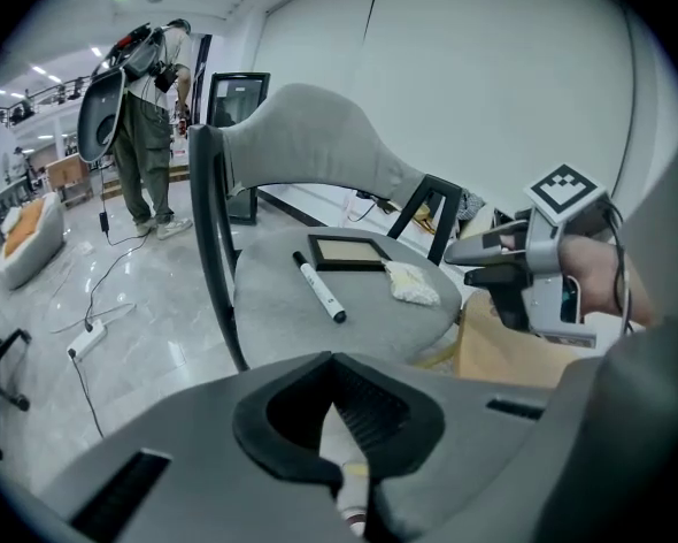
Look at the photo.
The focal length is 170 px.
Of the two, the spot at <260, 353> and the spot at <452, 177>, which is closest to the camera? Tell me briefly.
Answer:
The spot at <260, 353>, by the look of it.
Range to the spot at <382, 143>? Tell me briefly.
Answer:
Close to 431 mm.
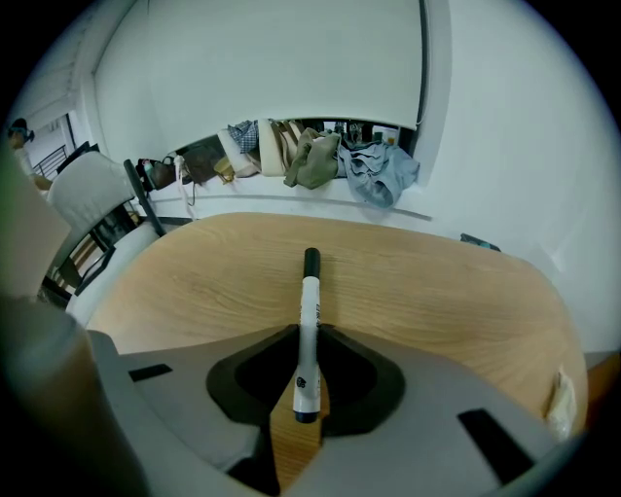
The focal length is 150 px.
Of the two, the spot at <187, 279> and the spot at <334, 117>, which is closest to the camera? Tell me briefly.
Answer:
The spot at <187, 279>, by the look of it.
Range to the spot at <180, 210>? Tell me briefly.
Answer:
Close to 960 mm.
